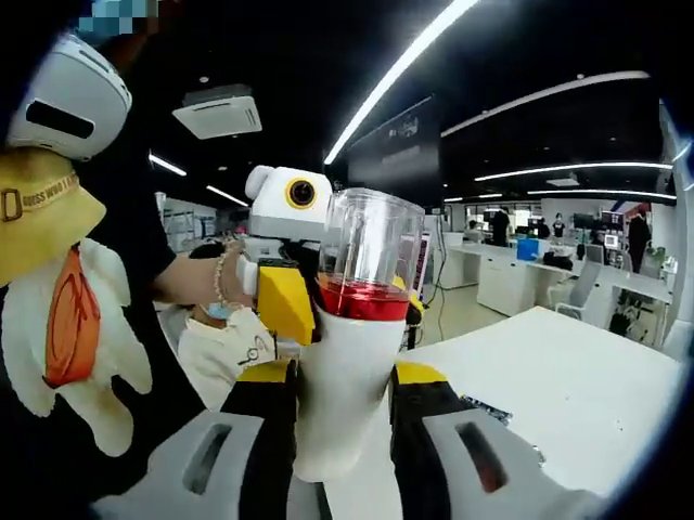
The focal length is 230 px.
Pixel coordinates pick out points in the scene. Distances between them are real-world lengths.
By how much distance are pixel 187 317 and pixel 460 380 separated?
0.86 metres

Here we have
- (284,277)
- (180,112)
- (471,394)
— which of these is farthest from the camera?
(180,112)

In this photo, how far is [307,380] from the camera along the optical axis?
8.9 centimetres

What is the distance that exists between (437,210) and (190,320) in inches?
32.54

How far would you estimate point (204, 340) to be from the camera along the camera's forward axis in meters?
0.60

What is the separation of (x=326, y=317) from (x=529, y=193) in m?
7.02

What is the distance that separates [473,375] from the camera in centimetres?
50.7

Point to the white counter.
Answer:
[564,402]

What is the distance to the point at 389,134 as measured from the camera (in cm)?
70.6

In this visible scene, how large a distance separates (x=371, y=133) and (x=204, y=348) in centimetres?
98.7

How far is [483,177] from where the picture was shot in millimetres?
4718

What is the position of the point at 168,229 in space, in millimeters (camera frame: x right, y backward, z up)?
(-4240, -4341, 771)

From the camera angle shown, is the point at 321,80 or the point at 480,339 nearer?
the point at 480,339

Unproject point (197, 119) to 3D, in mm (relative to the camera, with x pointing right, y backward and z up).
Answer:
(-1707, -1901, 1657)

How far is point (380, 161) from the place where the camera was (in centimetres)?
78.7

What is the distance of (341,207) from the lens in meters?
0.09

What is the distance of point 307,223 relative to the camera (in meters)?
0.20

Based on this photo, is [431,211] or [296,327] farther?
[431,211]
